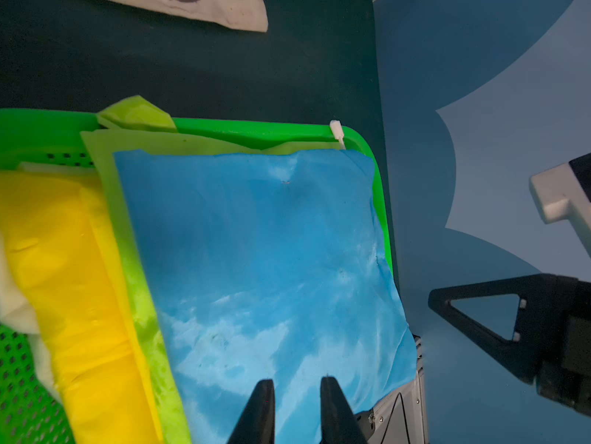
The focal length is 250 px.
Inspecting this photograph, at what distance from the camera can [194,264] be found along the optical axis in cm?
16.0

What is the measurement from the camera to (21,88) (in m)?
0.193

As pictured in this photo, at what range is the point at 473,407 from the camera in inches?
21.22

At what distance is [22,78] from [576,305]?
1.345 ft

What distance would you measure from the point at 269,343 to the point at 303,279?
0.170 ft

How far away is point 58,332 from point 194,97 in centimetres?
22.3

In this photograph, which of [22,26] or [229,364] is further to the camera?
[22,26]

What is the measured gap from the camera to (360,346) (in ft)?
0.756

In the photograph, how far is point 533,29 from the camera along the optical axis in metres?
0.359

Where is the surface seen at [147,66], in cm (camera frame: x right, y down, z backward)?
(-14.1, -13.9, -24.3)

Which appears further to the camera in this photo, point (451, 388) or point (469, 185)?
point (451, 388)

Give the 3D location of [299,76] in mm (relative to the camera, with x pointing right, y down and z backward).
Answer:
(5, -192, -357)

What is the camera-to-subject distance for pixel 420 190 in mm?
510

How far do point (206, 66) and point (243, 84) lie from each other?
4.3cm

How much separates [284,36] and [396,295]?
0.345 m

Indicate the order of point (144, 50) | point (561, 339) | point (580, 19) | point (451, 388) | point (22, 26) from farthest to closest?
point (451, 388), point (580, 19), point (144, 50), point (22, 26), point (561, 339)

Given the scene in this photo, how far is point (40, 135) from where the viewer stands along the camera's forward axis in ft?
0.451

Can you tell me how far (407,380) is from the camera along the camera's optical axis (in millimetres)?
281

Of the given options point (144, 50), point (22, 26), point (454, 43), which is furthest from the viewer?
point (454, 43)

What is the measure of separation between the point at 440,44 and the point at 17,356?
630 millimetres

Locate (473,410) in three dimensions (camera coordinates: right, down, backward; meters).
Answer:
(0.402, 0.397, -0.540)

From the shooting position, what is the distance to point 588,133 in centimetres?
34.4

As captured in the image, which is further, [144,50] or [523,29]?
[523,29]
